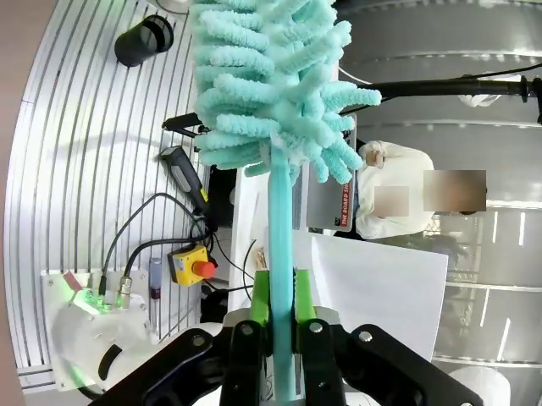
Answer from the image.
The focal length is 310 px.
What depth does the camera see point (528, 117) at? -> 1.831 m.
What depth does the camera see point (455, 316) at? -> 2.038 m.
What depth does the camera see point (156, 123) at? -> 0.634 m.
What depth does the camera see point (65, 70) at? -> 0.434 m.
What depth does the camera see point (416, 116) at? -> 2.321 m.
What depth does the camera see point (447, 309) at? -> 2.081 m.
